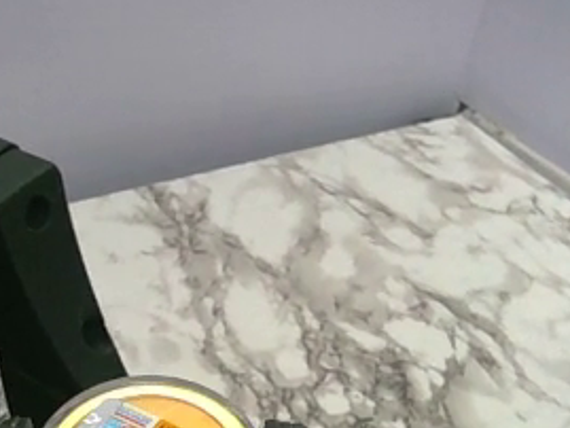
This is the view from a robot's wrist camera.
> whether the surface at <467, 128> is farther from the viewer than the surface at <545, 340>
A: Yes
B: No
A
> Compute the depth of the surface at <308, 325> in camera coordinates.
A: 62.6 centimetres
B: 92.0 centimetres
A
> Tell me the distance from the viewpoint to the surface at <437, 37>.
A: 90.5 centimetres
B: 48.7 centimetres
A
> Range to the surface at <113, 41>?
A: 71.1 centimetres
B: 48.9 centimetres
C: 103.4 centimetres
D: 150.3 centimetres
A
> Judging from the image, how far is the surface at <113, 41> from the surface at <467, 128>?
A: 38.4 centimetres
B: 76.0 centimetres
A
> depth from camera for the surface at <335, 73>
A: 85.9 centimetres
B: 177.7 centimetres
A
